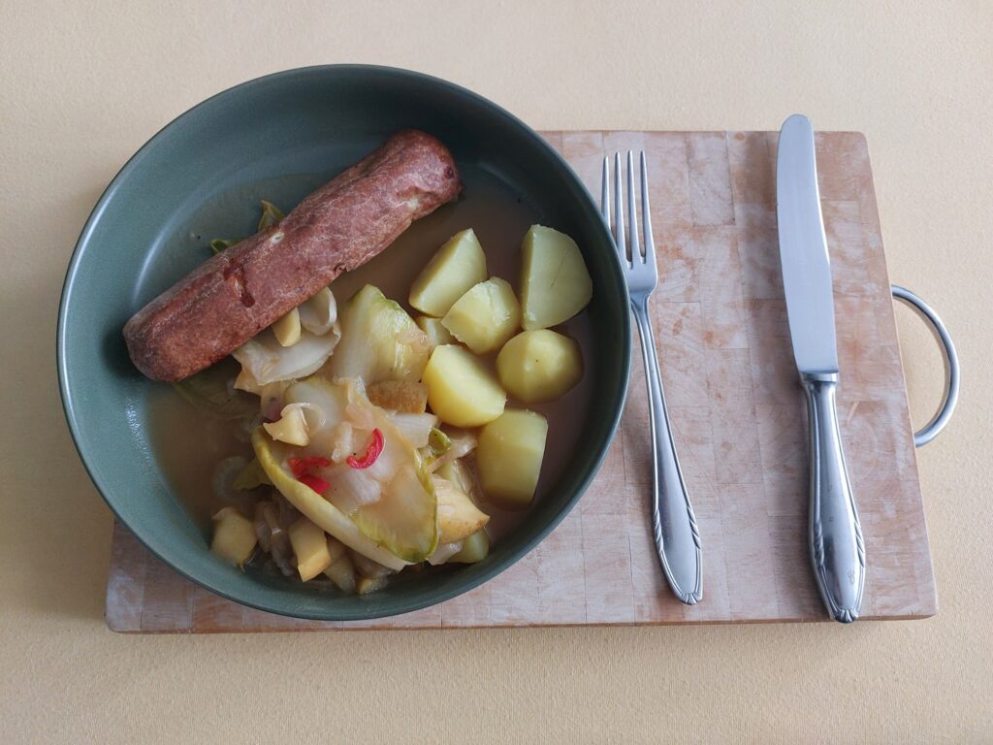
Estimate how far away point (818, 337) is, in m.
0.322
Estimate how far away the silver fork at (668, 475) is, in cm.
32.1
